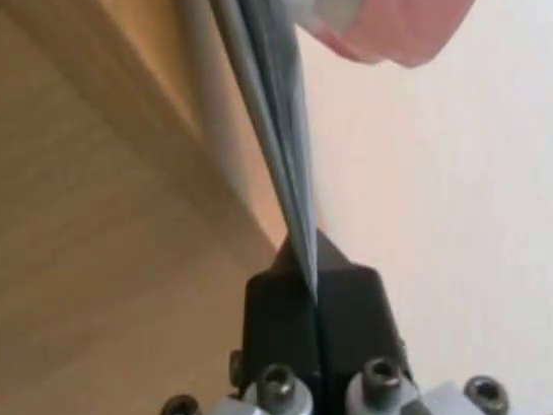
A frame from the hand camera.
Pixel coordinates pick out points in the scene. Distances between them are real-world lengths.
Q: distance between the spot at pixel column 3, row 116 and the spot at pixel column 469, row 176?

roughly 32.0 cm

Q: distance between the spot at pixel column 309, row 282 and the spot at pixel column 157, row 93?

roughly 4.7 cm

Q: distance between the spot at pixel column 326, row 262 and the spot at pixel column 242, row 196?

roughly 2.9 cm

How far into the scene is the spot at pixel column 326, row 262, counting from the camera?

The camera is 12.7 cm from the spot at pixel column 326, row 262.

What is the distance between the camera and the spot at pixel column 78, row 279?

Roughly 14.7 cm.

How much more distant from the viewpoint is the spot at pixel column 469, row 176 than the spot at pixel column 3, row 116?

Roughly 25.6 cm.

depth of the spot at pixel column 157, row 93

10.4 cm from the camera.

